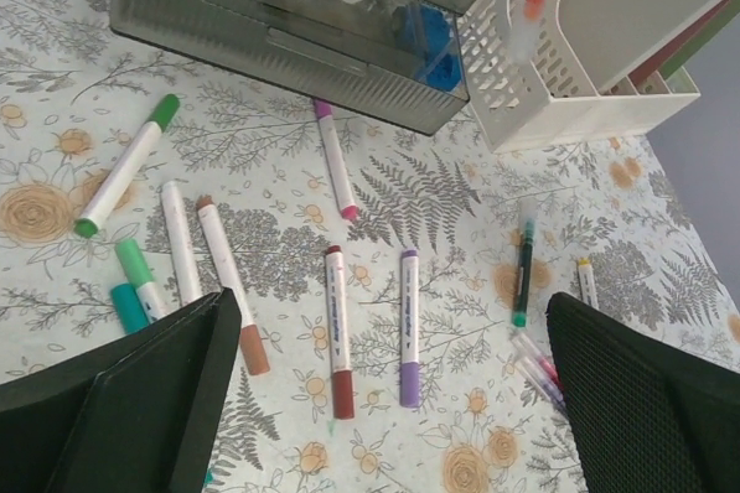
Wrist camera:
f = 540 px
The green marker at (130, 162) lies to the gripper's left.
The approach-axis offset between the TCP and the green marker at (130, 162) is 172 millimeters.
The purple-capped marker at (408, 312) is located 259 millimeters from the end effector's fingertips.
